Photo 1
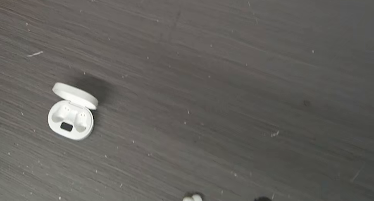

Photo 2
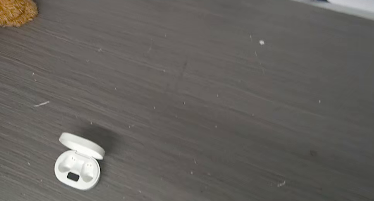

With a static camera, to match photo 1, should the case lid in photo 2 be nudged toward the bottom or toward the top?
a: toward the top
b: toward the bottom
a
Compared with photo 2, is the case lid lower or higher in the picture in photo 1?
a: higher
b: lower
a
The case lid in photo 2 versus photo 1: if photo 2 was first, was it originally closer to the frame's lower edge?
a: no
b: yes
b
